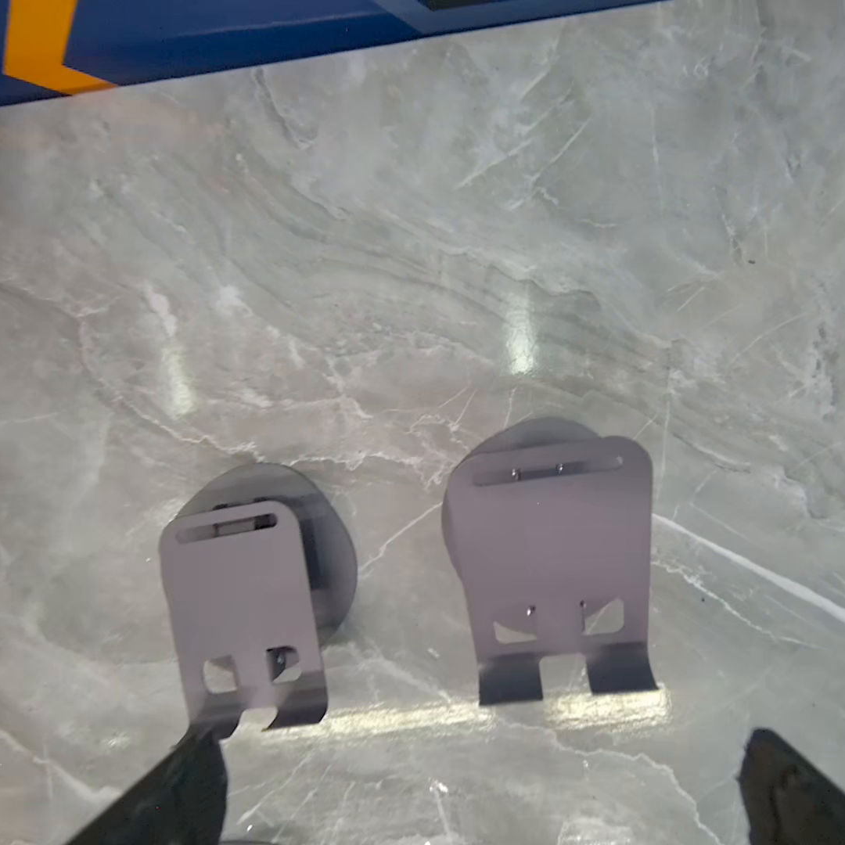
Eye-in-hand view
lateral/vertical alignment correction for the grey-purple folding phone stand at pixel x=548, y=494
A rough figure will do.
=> Right: 2 cm, then up: 1 cm.
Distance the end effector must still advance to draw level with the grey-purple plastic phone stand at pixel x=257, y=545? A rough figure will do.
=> About 11 cm.
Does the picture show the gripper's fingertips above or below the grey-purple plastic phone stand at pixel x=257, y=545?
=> Below.
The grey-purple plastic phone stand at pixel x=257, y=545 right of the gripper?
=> No.
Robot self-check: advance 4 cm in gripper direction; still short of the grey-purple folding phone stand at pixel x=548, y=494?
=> Yes.
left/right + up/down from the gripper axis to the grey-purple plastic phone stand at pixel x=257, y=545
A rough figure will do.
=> Left: 9 cm, then down: 4 cm.
